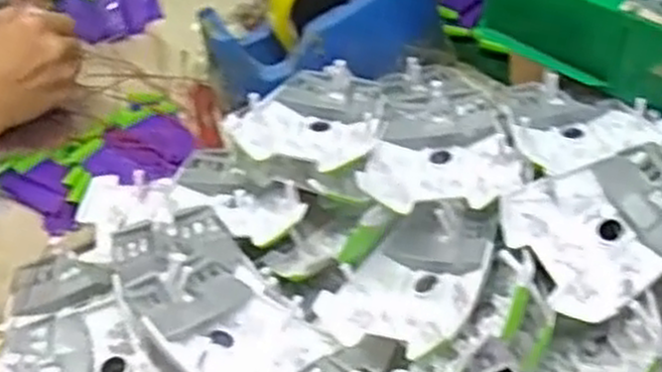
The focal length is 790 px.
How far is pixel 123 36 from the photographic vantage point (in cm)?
80.5

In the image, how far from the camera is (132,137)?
27.16 inches

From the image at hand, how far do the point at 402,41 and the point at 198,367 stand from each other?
34.1cm

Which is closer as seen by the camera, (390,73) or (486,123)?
(486,123)

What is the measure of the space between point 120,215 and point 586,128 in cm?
32.9

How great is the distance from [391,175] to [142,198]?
18.8 centimetres

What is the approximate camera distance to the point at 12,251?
0.637 metres

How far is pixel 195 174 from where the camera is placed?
1.990ft

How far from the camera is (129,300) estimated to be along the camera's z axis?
489 millimetres

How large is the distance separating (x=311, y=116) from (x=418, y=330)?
20.5cm

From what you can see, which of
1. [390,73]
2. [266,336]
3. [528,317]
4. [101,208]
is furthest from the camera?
[390,73]

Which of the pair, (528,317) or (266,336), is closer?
(528,317)

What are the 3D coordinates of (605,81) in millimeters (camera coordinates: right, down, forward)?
(189, -72, 525)

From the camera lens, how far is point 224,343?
486 millimetres

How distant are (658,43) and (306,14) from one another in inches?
11.53

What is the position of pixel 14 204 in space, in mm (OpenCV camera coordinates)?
(-235, 15, 657)

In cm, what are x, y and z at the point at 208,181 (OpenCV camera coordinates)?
(-8.6, -0.3, 60.7)

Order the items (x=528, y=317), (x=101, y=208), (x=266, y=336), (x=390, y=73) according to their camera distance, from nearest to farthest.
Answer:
(x=528, y=317) → (x=266, y=336) → (x=101, y=208) → (x=390, y=73)

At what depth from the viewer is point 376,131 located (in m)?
0.559

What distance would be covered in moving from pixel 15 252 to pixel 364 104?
0.280 m

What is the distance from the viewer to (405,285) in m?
0.503

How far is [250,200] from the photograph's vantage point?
0.587m

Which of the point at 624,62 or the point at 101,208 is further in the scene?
the point at 101,208
